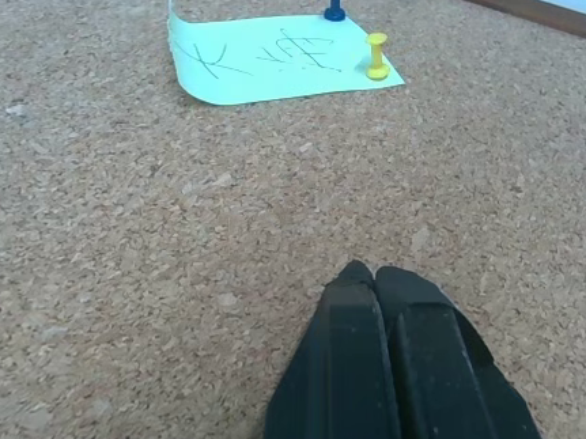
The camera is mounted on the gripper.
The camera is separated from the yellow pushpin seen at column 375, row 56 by 0.17 m.
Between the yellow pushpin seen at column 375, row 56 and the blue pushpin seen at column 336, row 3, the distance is 0.04 m.
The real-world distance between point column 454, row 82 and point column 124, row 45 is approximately 0.10 m.
